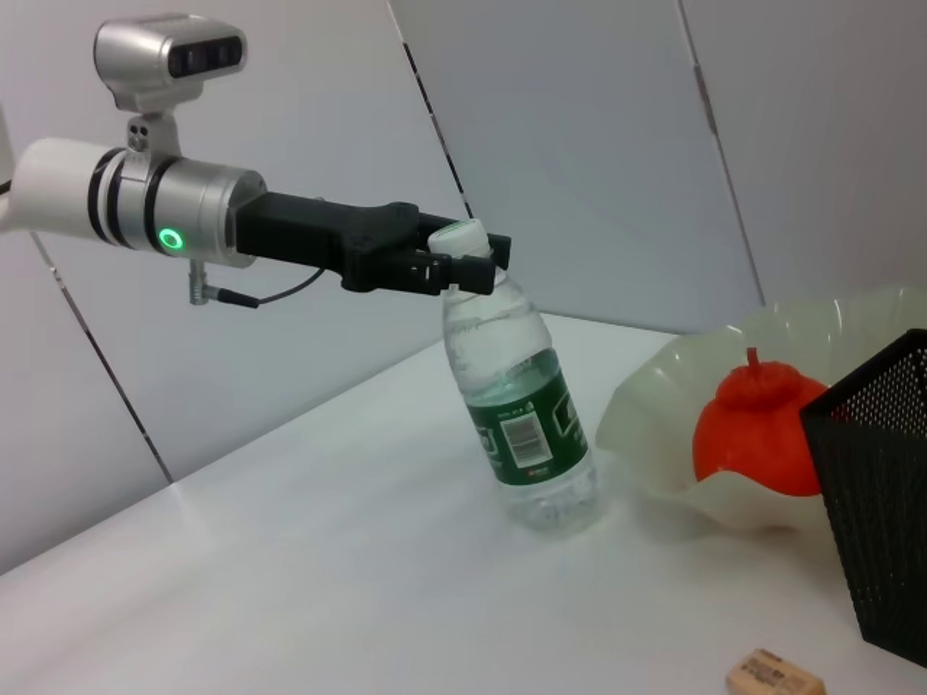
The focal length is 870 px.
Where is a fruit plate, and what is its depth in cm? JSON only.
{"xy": [826, 336], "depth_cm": 55.6}
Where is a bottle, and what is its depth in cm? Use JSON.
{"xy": [497, 336], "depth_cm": 48.5}
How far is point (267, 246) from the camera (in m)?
0.473
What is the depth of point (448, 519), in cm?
59.3
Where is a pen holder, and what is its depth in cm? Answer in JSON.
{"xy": [879, 536], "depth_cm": 32.8}
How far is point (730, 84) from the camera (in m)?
0.570
